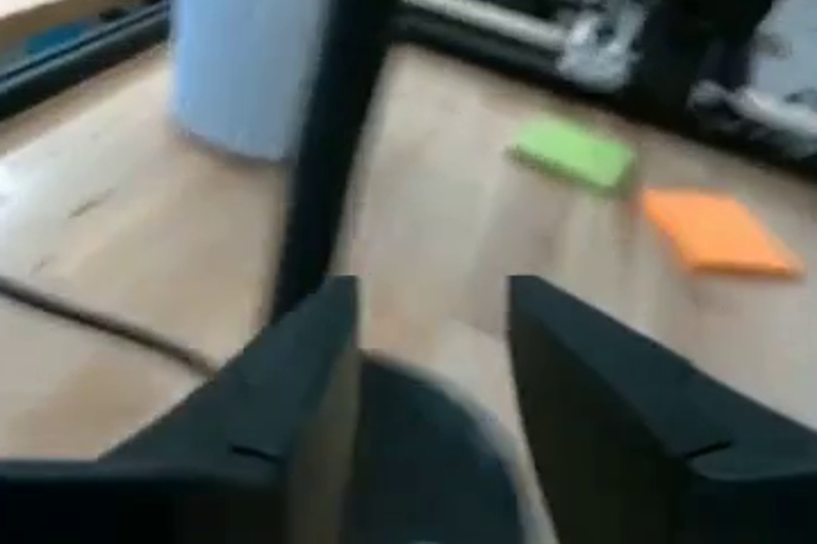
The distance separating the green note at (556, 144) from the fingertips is 430 mm.
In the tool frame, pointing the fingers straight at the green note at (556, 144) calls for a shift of 116 mm to the right and 98 mm down.
